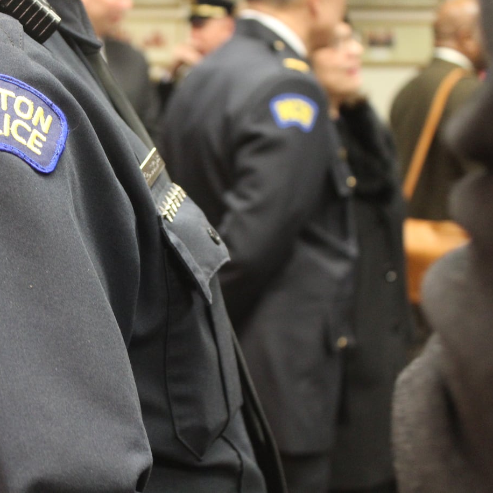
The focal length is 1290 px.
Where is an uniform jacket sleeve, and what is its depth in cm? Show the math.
Pixel: (271, 185)
Endpoints: (244, 299), (297, 75)
Size in the image = sqrt((297 - 244)**2 + (299 - 75)**2) = 230 px
True size ~ 39.9 cm
Distance = focal length * true size / size in the image = 1290 * 39.9 / 230 = 223.8 cm
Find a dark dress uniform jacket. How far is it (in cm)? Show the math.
Pixel: (272, 223)
Endpoints: (238, 23), (317, 450)
Size in the image = sqrt((317 - 238)**2 + (450 - 23)**2) = 434 px
True size ~ 77.1 cm
Distance = focal length * true size / size in the image = 1290 * 77.1 / 434 = 229.2 cm
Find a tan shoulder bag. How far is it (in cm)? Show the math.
Pixel: (428, 230)
Endpoints: (419, 303), (452, 70)
Size in the image = sqrt((452 - 419)**2 + (303 - 70)**2) = 235 px
True size ~ 51.9 cm
Distance = focal length * true size / size in the image = 1290 * 51.9 / 235 = 284.9 cm
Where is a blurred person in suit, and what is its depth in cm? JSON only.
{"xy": [421, 96], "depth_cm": 313.3}
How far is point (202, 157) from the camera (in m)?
2.365
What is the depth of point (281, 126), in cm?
223.5
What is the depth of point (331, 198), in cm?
233.2
